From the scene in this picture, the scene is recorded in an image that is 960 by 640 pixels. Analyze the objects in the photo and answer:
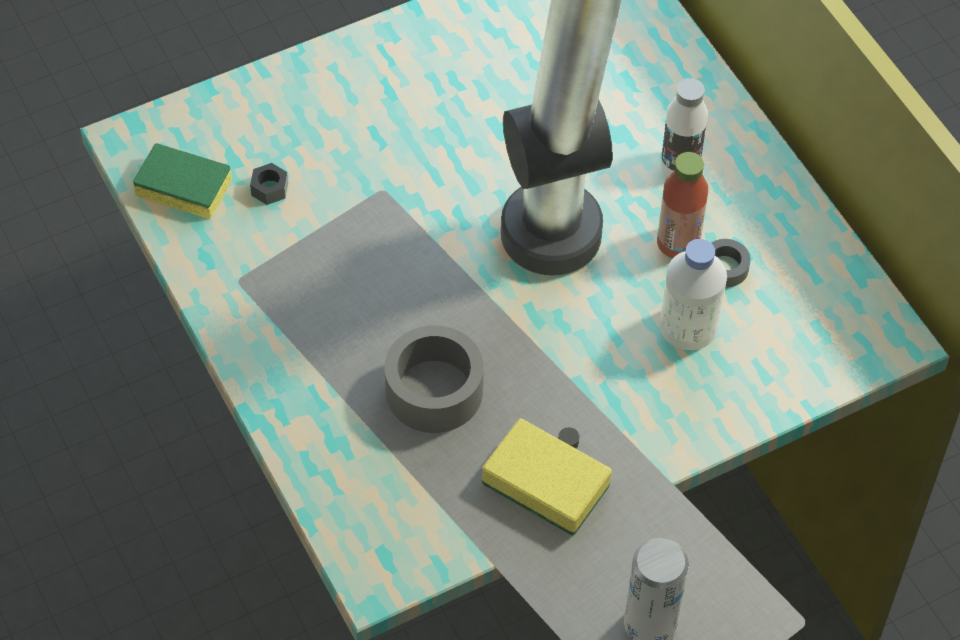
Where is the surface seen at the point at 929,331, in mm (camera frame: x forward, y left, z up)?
(2469, -482, -12)

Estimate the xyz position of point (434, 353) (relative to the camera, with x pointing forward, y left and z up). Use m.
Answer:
(2.428, 0.048, -0.035)

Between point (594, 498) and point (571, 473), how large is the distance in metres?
0.03

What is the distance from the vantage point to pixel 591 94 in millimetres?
2252

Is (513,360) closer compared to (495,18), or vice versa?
(513,360)

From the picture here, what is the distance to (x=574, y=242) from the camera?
2.49 meters

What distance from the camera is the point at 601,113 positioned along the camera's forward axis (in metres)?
2.36

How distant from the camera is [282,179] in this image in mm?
2547

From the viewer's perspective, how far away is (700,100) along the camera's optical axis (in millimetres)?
2480

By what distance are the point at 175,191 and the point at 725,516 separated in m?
0.98

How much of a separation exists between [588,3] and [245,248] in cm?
59.6

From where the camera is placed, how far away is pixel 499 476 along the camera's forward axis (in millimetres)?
2325

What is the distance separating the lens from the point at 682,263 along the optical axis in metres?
2.37

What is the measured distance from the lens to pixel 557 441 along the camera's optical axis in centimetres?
234.8

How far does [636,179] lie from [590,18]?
1.598 ft

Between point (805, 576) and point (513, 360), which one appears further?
point (805, 576)

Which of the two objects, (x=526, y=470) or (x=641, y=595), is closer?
(x=641, y=595)
